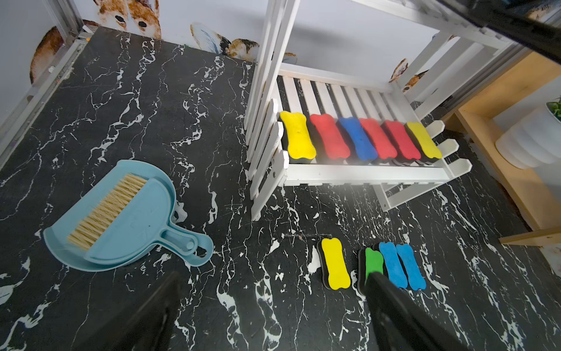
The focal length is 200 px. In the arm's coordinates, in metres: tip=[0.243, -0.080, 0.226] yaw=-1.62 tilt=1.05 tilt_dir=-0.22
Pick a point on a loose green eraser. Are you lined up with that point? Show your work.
Loose green eraser: pixel (373, 262)
Where the gripper would land, going straight down: (229, 295)
Gap right in the image ≈ 0.234 m
Gap up in the image ≈ 0.045 m
Image right, in the arm's axes = (cos(yaw), sin(yaw)) = (cos(-1.62), sin(-1.62)) = (-0.049, -0.999)
Image up, in the arm's axes = (-sin(yaw), cos(yaw)) = (0.999, -0.049)
Move = gap right × image right + gap up × image up = 0.234 × (-0.049, -0.999) + 0.045 × (0.999, -0.049) = (0.033, -0.236) m
Target = tip + move = (0.243, -0.080) + (0.033, -0.236) = (0.276, -0.316) m
Length of the move = √(0.033² + (-0.236)²) = 0.238 m
Lined up (within 0.02 m)? 0.238 ≥ 0.02, so no
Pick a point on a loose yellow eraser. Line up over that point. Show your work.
Loose yellow eraser: pixel (334, 262)
Where the gripper would land, going straight down: (229, 295)
Gap right in the image ≈ 0.159 m
Gap up in the image ≈ 0.042 m
Image right, in the arm's axes = (cos(yaw), sin(yaw)) = (cos(-1.62), sin(-1.62)) = (-0.049, -0.999)
Image up, in the arm's axes = (-sin(yaw), cos(yaw)) = (0.999, -0.049)
Move = gap right × image right + gap up × image up = 0.159 × (-0.049, -0.999) + 0.042 × (0.999, -0.049) = (0.034, -0.161) m
Target = tip + move = (0.243, -0.080) + (0.034, -0.161) = (0.277, -0.241) m
Length of the move = √(0.034² + (-0.161)²) = 0.165 m
Lined up before moving (within 0.02 m)? 0.165 ≥ 0.02, so no
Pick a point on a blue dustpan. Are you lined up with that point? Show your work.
Blue dustpan: pixel (121, 219)
Where the gripper would land, going straight down: (229, 295)
Gap right in the image ≈ -0.157 m
Gap up in the image ≈ 0.083 m
Image right, in the arm's axes = (cos(yaw), sin(yaw)) = (cos(-1.62), sin(-1.62)) = (-0.049, -0.999)
Image up, in the arm's axes = (-sin(yaw), cos(yaw)) = (0.999, -0.049)
Move = gap right × image right + gap up × image up = -0.157 × (-0.049, -0.999) + 0.083 × (0.999, -0.049) = (0.091, 0.153) m
Target = tip + move = (0.243, -0.080) + (0.091, 0.153) = (0.334, 0.073) m
Length of the move = √(0.091² + 0.153²) = 0.178 m
Lined up (within 0.02 m)? 0.178 ≥ 0.02, so no
